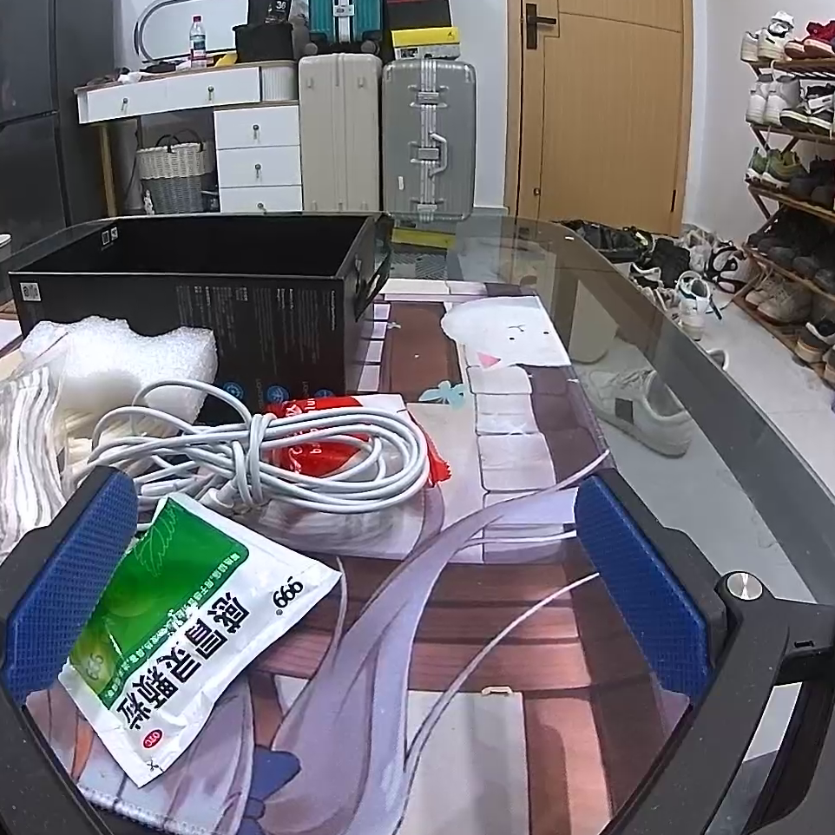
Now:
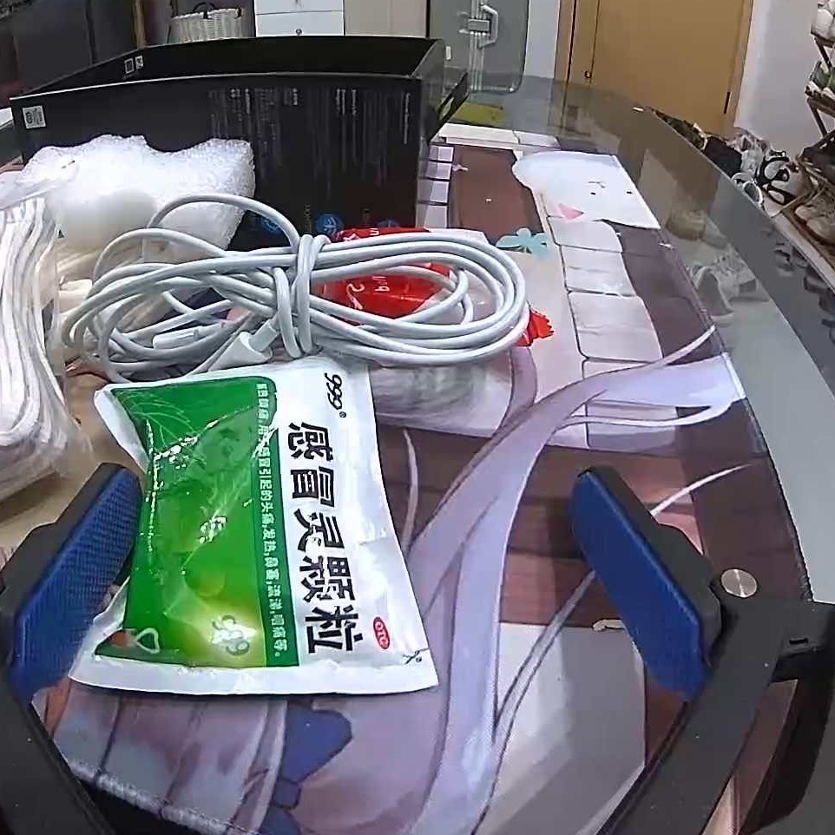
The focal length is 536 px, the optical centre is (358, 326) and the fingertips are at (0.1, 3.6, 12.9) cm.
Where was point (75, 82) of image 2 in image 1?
[65, 262]
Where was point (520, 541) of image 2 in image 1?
[424, 633]
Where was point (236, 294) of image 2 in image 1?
[204, 461]
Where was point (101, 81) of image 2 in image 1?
[86, 265]
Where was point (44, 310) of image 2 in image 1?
[56, 458]
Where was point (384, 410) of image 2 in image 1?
[322, 543]
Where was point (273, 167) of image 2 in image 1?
[230, 349]
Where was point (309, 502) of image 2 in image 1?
[259, 611]
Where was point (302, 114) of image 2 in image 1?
[251, 307]
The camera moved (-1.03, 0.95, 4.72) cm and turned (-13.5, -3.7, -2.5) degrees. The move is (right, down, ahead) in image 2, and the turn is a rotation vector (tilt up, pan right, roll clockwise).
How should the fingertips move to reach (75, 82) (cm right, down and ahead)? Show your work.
Match in image 1: (65, 262)
Lens distortion: too large to triangulate
Depth by eye ≈ 21.8 cm
Right of the camera ≈ -14.0 cm
Down from the camera ≈ -12.1 cm
From the fingertips = (right, down, depth) − fingertips = (-14.0, -12.1, 21.8) − (0.1, 3.6, 12.9) = (-14.1, -15.7, 8.9) cm
Between the fingers? no
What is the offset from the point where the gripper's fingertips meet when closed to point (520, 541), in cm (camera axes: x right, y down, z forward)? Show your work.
Match in image 1: (424, 633)
Lens distortion: too large to triangulate
Depth by eye ≈ 11.1 cm
Right of the camera ≈ 3.7 cm
Down from the camera ≈ 4.9 cm
From the fingertips = (right, down, depth) − fingertips = (3.7, 4.9, 11.1) − (0.1, 3.6, 12.9) = (3.6, 1.3, -1.8) cm
Between the fingers? maybe
